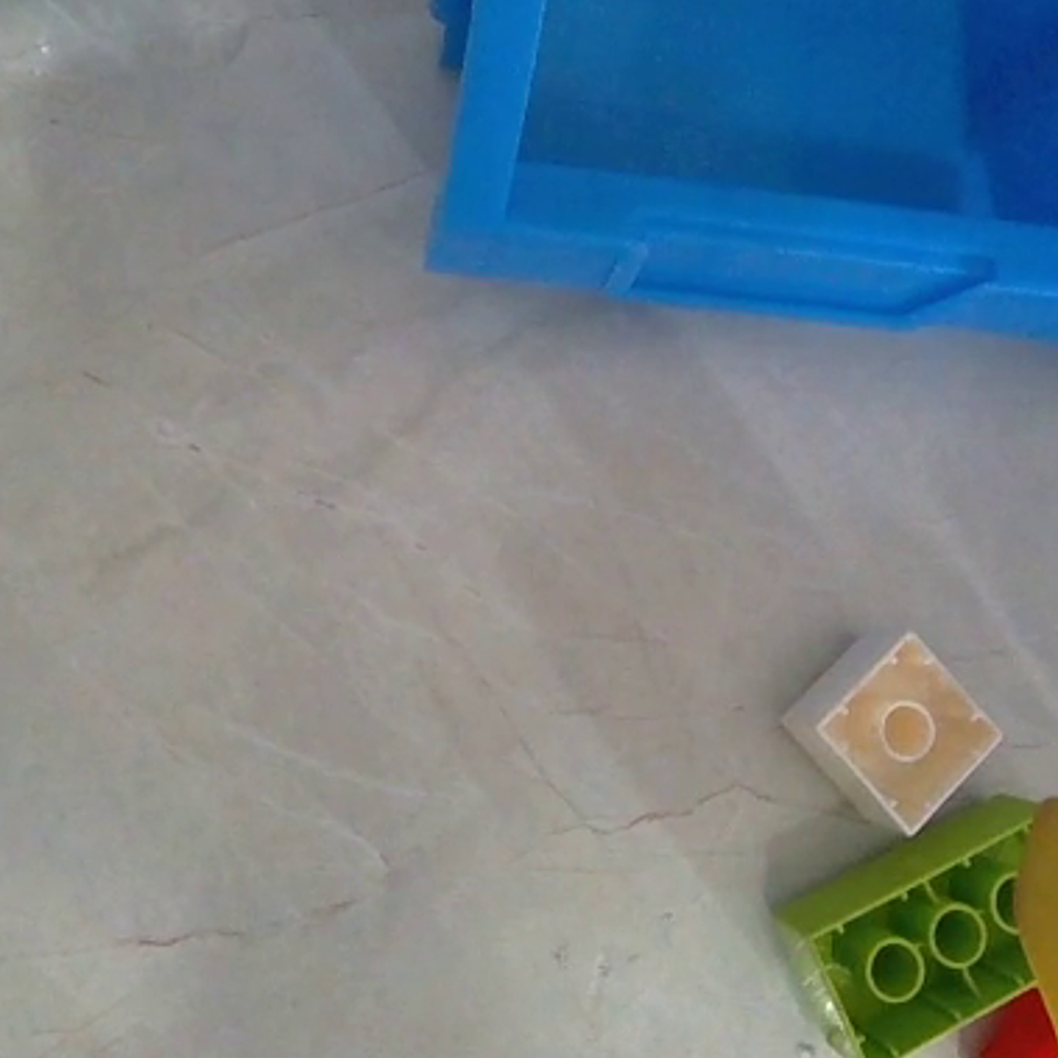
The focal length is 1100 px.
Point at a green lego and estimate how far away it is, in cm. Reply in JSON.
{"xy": [905, 953], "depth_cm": 23.2}
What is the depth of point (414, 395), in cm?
25.7
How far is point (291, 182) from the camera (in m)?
0.261
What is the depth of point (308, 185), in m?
0.262
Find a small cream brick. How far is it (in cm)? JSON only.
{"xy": [886, 721], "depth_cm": 24.1}
